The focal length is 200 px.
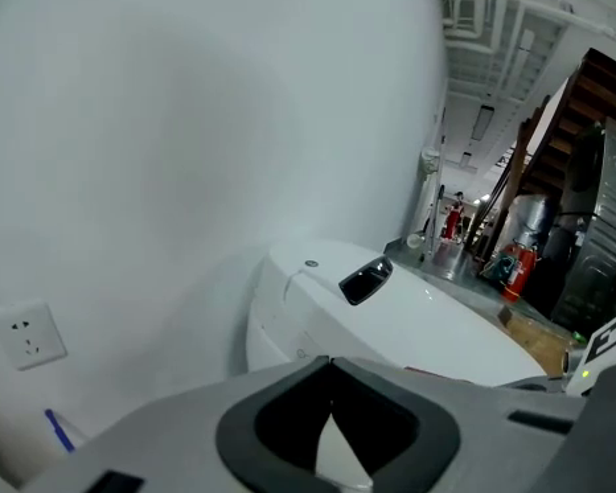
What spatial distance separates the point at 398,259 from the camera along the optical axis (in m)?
1.422

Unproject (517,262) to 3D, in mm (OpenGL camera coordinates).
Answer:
(1606, -89, -1062)

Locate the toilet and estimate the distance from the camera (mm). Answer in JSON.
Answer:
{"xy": [386, 324], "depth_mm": 244}

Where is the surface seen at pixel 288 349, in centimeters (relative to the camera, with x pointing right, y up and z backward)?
(-3.1, -15.1, -27.3)

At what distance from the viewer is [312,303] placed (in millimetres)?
251

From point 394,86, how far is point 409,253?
1.343m

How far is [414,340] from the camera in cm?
22.9

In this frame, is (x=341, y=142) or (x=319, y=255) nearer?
(x=319, y=255)

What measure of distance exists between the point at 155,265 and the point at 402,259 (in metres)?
1.530

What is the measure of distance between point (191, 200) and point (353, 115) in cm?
50.2

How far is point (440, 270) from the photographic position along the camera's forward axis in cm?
143.7

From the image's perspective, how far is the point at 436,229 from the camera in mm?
1533

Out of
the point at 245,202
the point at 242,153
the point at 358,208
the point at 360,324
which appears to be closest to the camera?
the point at 360,324

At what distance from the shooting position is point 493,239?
218.3 cm

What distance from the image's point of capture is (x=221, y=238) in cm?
33.6

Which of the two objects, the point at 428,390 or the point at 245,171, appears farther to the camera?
the point at 245,171

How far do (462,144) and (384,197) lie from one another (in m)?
4.016

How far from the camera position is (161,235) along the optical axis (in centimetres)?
25.3
